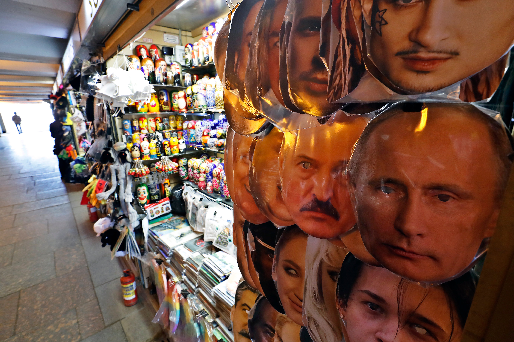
**Which one's further back, point 470,182 or the red fire extinguisher at 129,288? Use a full sentence.**
Comparing point 470,182 with the red fire extinguisher at 129,288, the object at greater depth is the red fire extinguisher at 129,288.

**Under 28 cm from the camera, point 445,202?**
Nope

**Looking at this photo, what's the depth of point 328,278? Tell me briefly.**
Point 328,278 has a depth from the camera of 85.5 cm.

